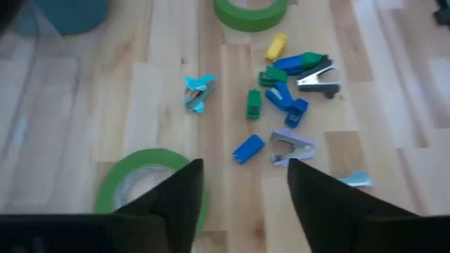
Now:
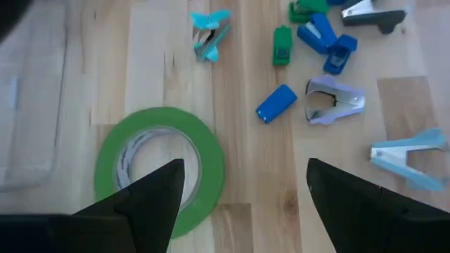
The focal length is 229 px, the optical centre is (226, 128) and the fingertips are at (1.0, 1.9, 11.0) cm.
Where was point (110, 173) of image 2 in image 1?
[109, 204]
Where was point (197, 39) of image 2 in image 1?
[188, 96]
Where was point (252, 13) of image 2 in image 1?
[231, 76]
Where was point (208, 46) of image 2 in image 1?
[196, 101]
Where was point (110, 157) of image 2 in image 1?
[108, 191]
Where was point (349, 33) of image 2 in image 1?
[302, 97]
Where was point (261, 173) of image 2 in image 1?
[236, 205]
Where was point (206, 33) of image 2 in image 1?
[195, 92]
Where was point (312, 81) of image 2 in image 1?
[275, 133]
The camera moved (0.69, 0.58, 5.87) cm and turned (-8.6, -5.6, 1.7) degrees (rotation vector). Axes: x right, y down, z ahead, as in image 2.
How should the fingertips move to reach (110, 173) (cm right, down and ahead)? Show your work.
In image 1: (109, 204)
Lens distortion: small
Corrected for the turn = (109, 204) rotated by (8.6, 5.6, -1.7) degrees = (141, 168)
Parallax in x = 141 - 110 = 31 px
Pixels from centre = 141 - 226 = -85 px
Depth = (focal length * move right - pixels from centre * move ahead) / parallax = (229 * 0.69 - (-85) * 5.87) / 31 = (158.01 - (-498.95)) / 31 = 656.96 / 31 = 21.2 cm
Right of the camera = (x - centre x) * depth / focal length = (110 - 226) * 21.2 / 229 = -10.7 cm
Down from the camera = (y - centre y) * depth / focal length = (173 - 128) * 21.2 / 229 = 4.2 cm
From the fingertips = (right, down, depth) - fingertips = (-10.7, 4.2, 21.2) - (1.0, 1.9, 11.0) = (-11.7, 2.3, 10.2) cm
Between the fingers? no
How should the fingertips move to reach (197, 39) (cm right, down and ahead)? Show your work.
In image 1: (188, 96)
Lens distortion: small
Corrected for the turn = (188, 96) rotated by (8.6, 5.6, -1.7) degrees = (208, 61)
Parallax in y = 61 - 39 = 22 px
Pixels from centre = 61 - 128 = -67 px
Depth = (focal length * move down - pixels from centre * move ahead) / parallax = (229 * 0.58 - (-67) * 5.87) / 22 = (132.82 - (-393.29)) / 22 = 526.11 / 22 = 23.9 cm
Right of the camera = (x - centre x) * depth / focal length = (197 - 226) * 23.9 / 229 = -3.0 cm
Down from the camera = (y - centre y) * depth / focal length = (39 - 128) * 23.9 / 229 = -9.3 cm
From the fingertips = (right, down, depth) - fingertips = (-3.0, -9.3, 23.9) - (1.0, 1.9, 11.0) = (-4.0, -11.2, 12.9) cm
Between the fingers? no
